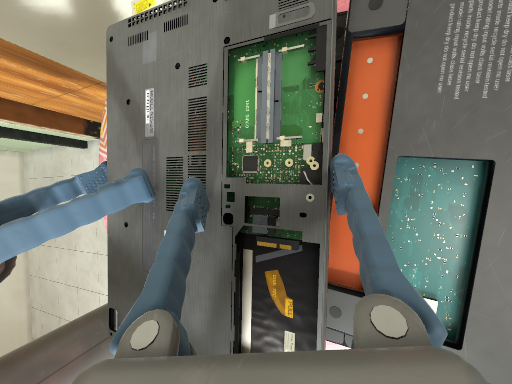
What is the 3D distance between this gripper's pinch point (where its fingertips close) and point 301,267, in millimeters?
77

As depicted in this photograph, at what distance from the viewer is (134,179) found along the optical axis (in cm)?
19.2

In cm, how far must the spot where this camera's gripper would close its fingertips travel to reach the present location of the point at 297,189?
2.7

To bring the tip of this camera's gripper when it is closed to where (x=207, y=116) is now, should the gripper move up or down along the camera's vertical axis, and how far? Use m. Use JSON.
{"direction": "up", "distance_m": 0.063}

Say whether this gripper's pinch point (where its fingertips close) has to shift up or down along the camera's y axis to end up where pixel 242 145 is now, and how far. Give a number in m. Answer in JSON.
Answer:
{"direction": "up", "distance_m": 0.036}

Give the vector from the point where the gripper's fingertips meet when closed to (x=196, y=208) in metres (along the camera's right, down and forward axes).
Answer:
(-0.050, 0.018, -0.029)

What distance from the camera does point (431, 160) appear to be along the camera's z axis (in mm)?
190

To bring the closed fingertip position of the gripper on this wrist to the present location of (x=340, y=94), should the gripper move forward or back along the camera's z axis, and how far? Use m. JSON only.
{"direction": "forward", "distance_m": 0.030}

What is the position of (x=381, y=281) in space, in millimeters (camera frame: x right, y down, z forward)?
(44, 31, 74)

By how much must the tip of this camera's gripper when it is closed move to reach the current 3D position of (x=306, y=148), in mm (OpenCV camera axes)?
(32, -28, -7)

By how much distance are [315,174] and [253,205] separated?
2.41 inches

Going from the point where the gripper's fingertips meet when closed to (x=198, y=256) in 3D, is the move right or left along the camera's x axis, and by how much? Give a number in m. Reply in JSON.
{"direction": "left", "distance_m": 0.064}

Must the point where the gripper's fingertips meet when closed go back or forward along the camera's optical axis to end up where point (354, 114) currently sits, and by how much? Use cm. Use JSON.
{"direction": "forward", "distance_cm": 3.6}

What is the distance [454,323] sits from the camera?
187 millimetres

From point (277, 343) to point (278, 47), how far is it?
0.259m

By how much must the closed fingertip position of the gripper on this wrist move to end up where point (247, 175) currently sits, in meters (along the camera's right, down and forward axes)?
(-0.016, -0.008, 0.016)

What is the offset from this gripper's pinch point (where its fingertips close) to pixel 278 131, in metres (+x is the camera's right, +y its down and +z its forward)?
(0.011, -0.045, 0.003)

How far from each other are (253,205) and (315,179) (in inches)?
2.35

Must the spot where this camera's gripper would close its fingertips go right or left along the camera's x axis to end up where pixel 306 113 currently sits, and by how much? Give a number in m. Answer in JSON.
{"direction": "right", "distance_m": 0.033}

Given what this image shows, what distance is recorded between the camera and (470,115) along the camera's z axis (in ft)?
0.558
